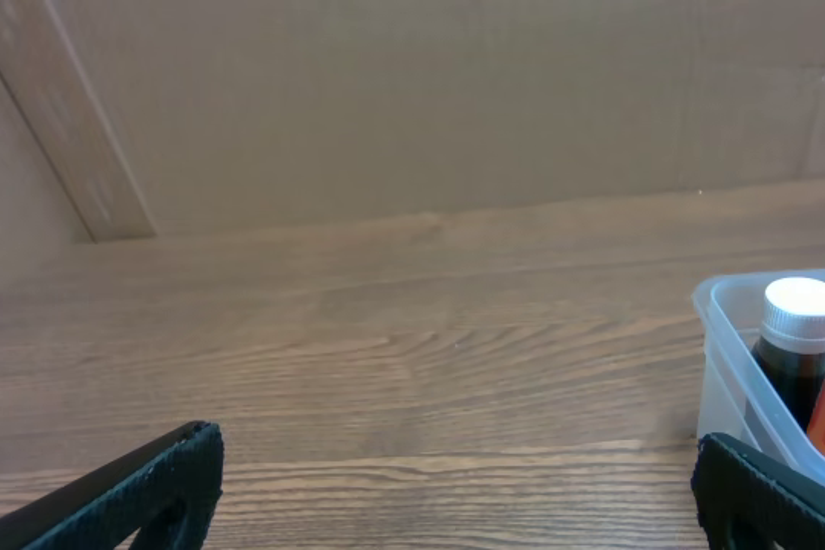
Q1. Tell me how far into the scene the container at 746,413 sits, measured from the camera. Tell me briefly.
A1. 8.0 inches.

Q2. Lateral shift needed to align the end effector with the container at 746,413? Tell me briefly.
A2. Just about 4.7 inches to the right.

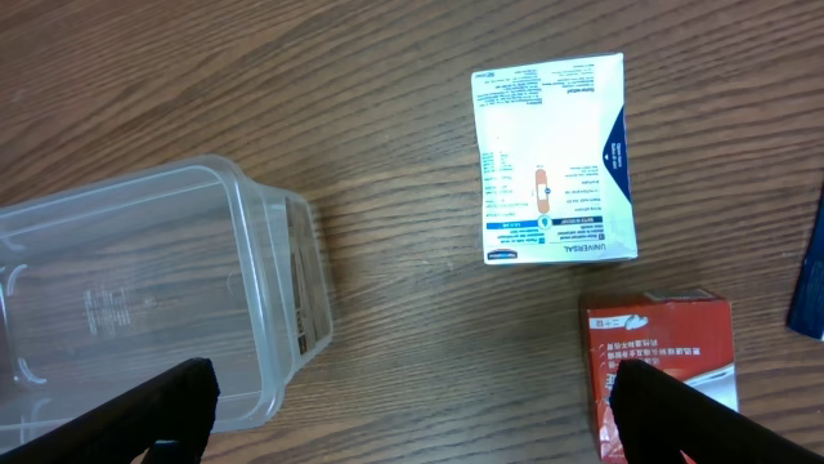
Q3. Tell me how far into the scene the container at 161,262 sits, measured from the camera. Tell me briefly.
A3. 12.8 inches.

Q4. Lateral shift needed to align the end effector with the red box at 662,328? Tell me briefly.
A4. Just about 5.3 inches to the right.

